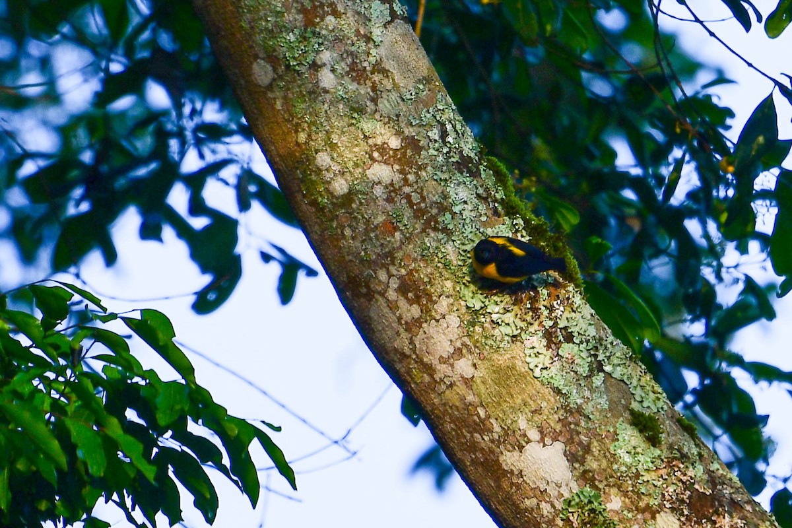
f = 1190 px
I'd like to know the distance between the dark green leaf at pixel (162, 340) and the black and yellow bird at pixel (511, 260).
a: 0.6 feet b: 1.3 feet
b
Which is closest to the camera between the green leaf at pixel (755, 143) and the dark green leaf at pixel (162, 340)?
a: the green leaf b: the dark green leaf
b
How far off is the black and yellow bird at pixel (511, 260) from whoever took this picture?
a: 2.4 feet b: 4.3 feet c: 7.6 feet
b
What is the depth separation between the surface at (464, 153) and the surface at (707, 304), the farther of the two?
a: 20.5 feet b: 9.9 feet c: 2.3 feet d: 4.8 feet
c
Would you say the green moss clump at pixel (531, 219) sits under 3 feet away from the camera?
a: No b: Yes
a
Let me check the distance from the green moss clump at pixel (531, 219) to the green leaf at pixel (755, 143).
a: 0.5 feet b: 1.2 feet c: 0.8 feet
b
